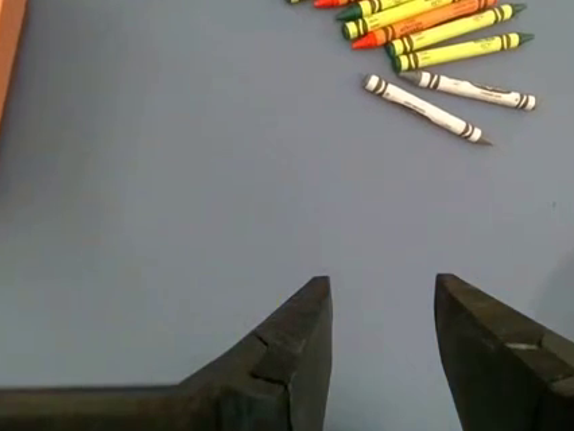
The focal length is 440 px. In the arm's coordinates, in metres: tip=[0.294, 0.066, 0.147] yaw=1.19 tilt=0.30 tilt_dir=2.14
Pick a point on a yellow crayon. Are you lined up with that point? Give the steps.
Yellow crayon: at (419, 59)
Where the gripper would land: (312, 228)
Gap right in the picture ≈ 0.062 m
Gap up in the picture ≈ 0.098 m
Picture right, in the arm's axes = (cos(yaw), sin(yaw)) = (cos(1.19), sin(1.19)) = (0.372, 0.928)
Picture up, in the arm's axes = (-sin(yaw), cos(yaw)) = (-0.928, 0.372)
Move = gap right × picture right + gap up × picture up = 0.062 × (0.372, 0.928) + 0.098 × (-0.928, 0.372) = (-0.068, 0.094) m
New position = tip + move = (0.294, 0.066) + (-0.068, 0.094) = (0.226, 0.160) m
Length of the move = √((-0.068)² + 0.094²) = 0.116 m
Lined up (within 0.02 m)? 0.116 ≥ 0.02, so no
